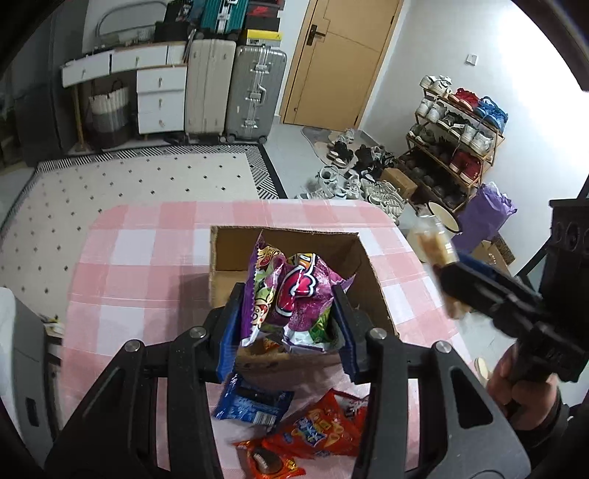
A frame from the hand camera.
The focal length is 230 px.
1. what's the gap in depth from the spot at (386,268) to the spot at (265,170)
[millimeters]
approx. 1361 mm
2. If I'm looking through this camera, how far away is the spot at (316,222) in millimeters?
approx. 580 mm
3. How far back from the lens is the spot at (369,286) in millimeters?
approx. 329 mm
